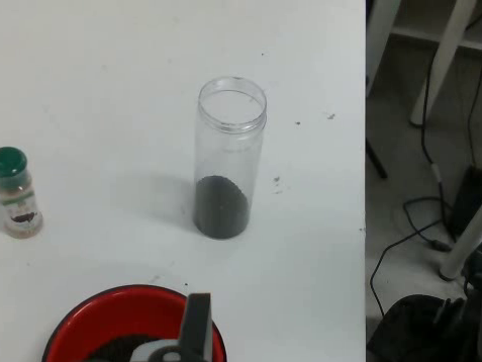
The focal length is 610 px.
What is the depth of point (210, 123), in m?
0.532
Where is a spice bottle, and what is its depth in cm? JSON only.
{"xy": [6, 164], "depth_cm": 57.3}
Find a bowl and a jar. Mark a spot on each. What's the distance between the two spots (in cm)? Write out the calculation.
Bowl: at (131, 308), depth ≈ 57.3 cm
Jar: at (230, 113), depth ≈ 56.0 cm
Difference in the image plane ≈ 20.3 cm
Depth difference = 57.3 - 56.0 = 1.3 cm
Total distance = sqrt(difference in the image plane^2 + depth difference^2) = sqrt(20.3^2 + 1.3^2) = 20.3 cm
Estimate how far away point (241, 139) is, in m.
0.542
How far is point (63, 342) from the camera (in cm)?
53.3
